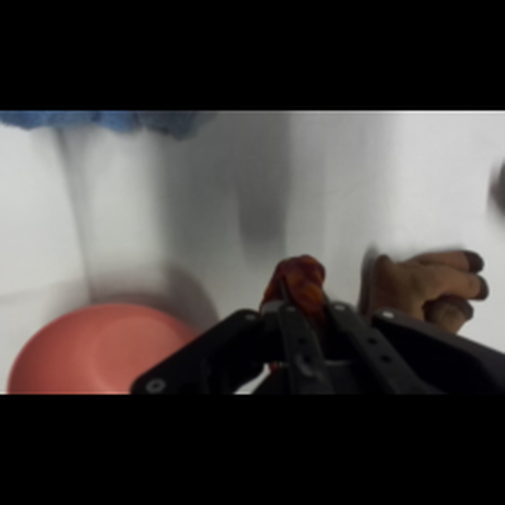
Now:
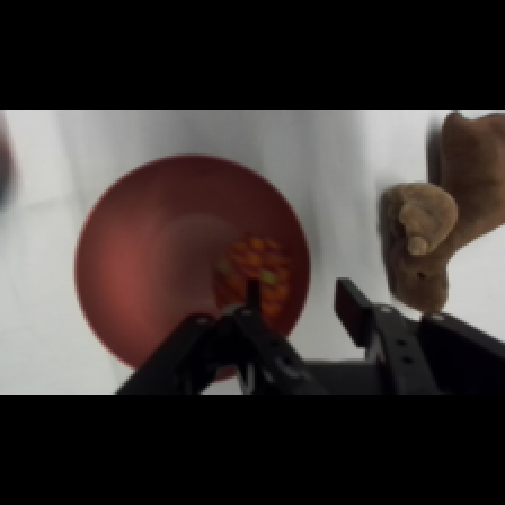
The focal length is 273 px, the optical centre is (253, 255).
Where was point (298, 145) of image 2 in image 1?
[242, 263]
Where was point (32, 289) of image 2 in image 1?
out of view
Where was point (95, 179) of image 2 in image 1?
[42, 281]
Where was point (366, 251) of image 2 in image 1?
hidden
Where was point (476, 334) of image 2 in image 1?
on the gripper
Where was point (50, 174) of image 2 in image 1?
out of view
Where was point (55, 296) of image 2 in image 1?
out of view
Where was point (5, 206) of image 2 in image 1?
out of view
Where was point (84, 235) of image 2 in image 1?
[17, 363]
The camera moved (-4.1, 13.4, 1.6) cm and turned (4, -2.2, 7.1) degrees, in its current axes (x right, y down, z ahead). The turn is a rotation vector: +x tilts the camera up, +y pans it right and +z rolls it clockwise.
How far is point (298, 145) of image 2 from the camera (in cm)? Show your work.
Same point in image 1: (242, 263)
Lens distortion: small
With the camera's turn undone = (242, 263) rotated by (-4, 2.2, -7.1) degrees = (255, 283)
Parallax in y = 283 − 145 = 138 px
Pixels from centre = 283 − 255 = 28 px
Depth = (focal length × move down − pixels from centre × move ahead) / parallax = (273 × 13.4 − 28 × 1.6) / 138 = (3658.2 − 44.8) / 138 = 3613.4 / 138 = 26.2 cm
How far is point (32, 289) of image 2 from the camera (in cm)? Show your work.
Same point in image 1: out of view, so can't triangulate
Depth ≈ 24.9 cm
